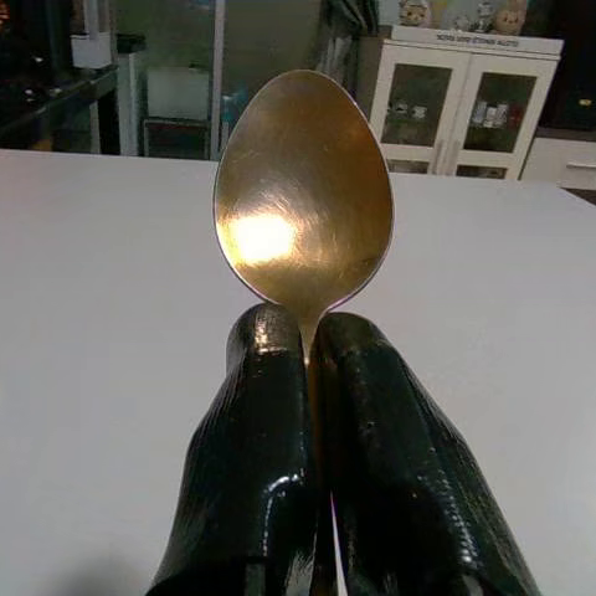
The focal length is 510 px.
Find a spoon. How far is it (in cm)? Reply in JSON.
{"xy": [302, 195], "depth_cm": 12.1}
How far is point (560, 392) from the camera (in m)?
0.299
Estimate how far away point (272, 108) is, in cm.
12.4
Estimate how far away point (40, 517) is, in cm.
19.6
